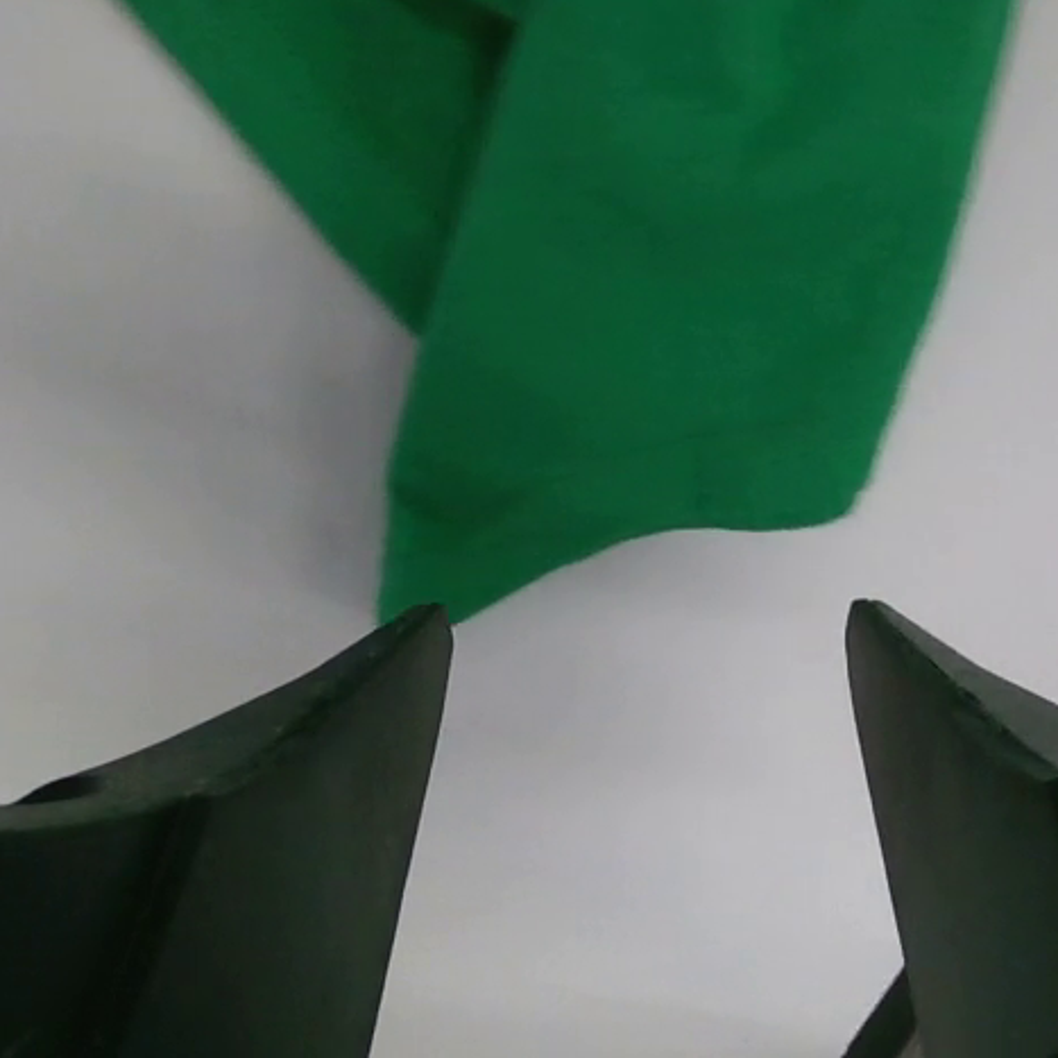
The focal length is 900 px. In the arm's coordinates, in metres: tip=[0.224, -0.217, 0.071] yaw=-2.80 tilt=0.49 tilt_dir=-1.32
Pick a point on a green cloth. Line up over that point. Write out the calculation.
Green cloth: at (651, 202)
Where the gripper would land: (633, 492)
Error right in the picture ≈ 0.004 m
Error up in the picture ≈ 0.062 m
Picture right, in the arm's axes = (cos(yaw), sin(yaw)) = (cos(-2.80), sin(-2.80)) = (-0.942, -0.335)
Picture up, in the arm's axes = (-sin(yaw), cos(yaw)) = (0.335, -0.942)
Move = error right × picture right + error up × picture up = 0.004 × (-0.942, -0.335) + 0.062 × (0.335, -0.942) = (0.017, -0.060) m
New position = tip + move = (0.224, -0.217) + (0.017, -0.060) = (0.241, -0.277) m
Distance to move = √(0.017² + (-0.060)²) = 0.062 m
Lined up before moving (within 0.02 m)? 0.062 ≥ 0.02, so no
